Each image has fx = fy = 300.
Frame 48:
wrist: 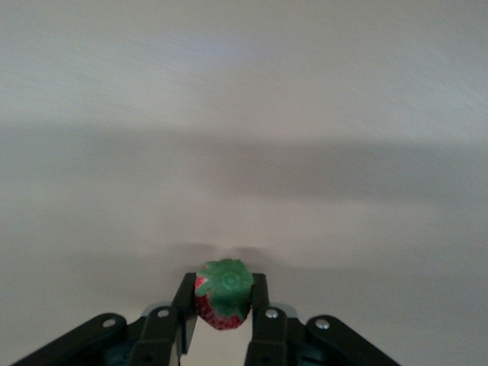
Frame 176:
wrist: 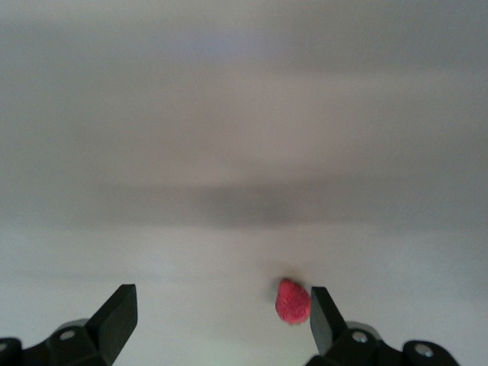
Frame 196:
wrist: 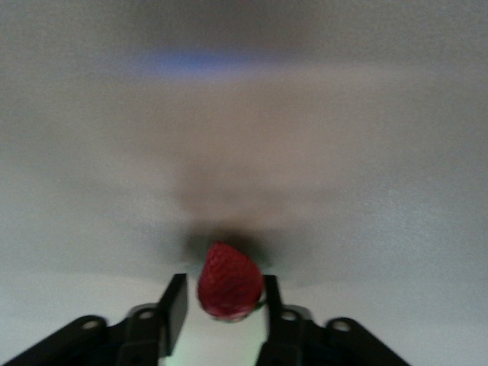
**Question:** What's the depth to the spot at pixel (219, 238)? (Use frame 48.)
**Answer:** 6.5 inches

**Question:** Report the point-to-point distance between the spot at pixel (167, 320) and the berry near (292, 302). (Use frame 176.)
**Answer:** 5.9 inches

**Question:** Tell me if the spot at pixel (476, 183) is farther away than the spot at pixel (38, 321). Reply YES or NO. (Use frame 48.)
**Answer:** NO

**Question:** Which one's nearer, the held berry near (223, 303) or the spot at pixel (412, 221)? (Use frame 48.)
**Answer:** the held berry near (223, 303)

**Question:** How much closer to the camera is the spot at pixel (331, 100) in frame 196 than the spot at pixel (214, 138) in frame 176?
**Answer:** 3.7 inches

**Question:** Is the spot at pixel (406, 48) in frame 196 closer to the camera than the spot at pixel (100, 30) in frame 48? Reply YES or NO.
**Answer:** YES

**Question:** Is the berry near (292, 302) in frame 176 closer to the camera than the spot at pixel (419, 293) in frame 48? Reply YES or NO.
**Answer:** NO

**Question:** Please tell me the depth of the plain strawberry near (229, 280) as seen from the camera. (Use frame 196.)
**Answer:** 5.0 inches

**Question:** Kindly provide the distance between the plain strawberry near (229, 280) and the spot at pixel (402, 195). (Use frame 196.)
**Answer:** 3.1 inches

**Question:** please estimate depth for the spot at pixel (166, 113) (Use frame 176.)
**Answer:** 7.0 inches

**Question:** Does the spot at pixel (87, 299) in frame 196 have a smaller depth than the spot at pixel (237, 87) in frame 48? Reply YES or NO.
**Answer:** NO

